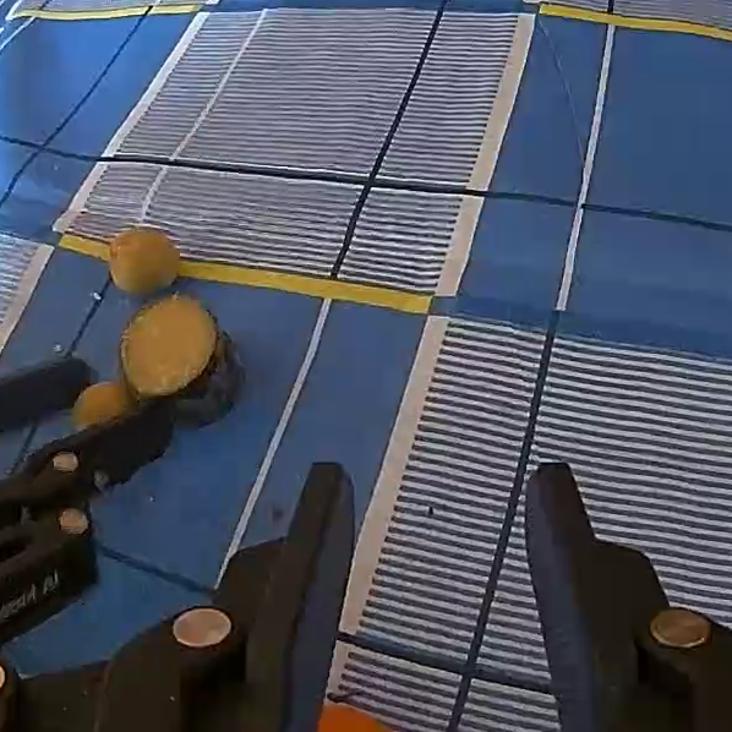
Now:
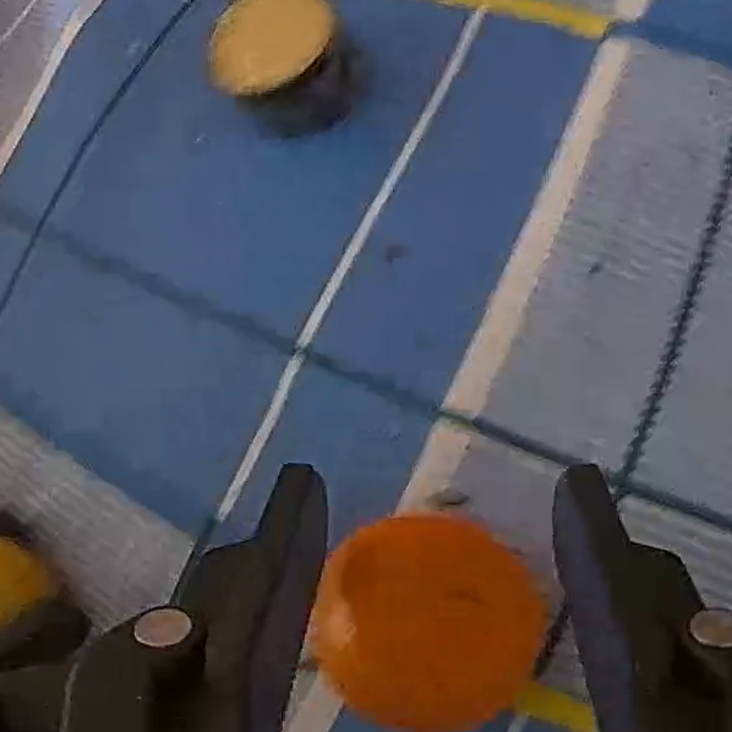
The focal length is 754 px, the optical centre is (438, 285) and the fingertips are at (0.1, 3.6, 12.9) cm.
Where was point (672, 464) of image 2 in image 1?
[508, 651]
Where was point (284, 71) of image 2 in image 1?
[182, 375]
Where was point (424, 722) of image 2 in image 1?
out of view
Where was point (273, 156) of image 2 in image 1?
[182, 443]
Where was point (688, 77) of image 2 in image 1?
[497, 338]
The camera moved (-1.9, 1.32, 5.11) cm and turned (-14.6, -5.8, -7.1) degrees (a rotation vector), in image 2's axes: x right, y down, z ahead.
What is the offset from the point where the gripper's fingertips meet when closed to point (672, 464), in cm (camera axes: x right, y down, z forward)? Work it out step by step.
Same point in image 1: (508, 651)
Lens distortion: too large to triangulate
Depth: about 14.5 cm
Right of the camera: about 4.8 cm
Down from the camera: about 3.6 cm
Offset = (right, down, depth) - fingertips = (4.8, 3.6, 14.5) - (0.1, 3.6, 12.9) = (4.7, 0.0, 1.6) cm
Between the fingers? no
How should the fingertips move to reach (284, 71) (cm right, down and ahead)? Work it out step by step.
Same point in image 1: (182, 375)
Lens distortion: too large to triangulate
Depth: about 17.2 cm
Right of the camera: about -3.7 cm
Down from the camera: about -5.1 cm
Offset = (right, down, depth) - fingertips = (-3.7, -5.1, 17.2) - (0.1, 3.6, 12.9) = (-3.8, -8.7, 4.3) cm
Between the fingers? no
